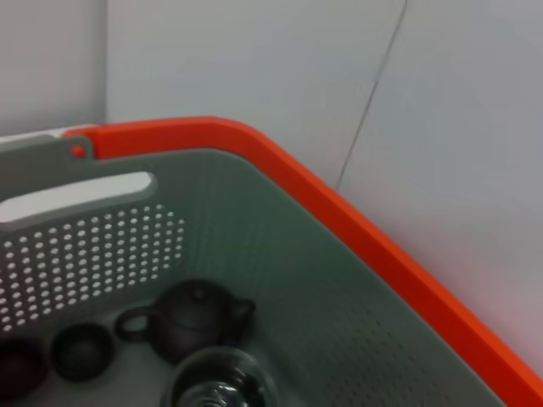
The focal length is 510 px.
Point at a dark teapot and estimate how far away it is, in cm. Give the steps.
Pixel: (197, 315)
Edge pixels: (124, 339), (251, 301)
Size in the image = √((251 - 124)² + (339 - 301)²) = 133 px
Real size ≈ 11.2 cm
Distance = focal length · real size / size in the image = 510 · 11.2 / 133 = 42.9 cm
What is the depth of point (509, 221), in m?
0.305
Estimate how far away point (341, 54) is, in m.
0.373
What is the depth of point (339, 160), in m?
0.394
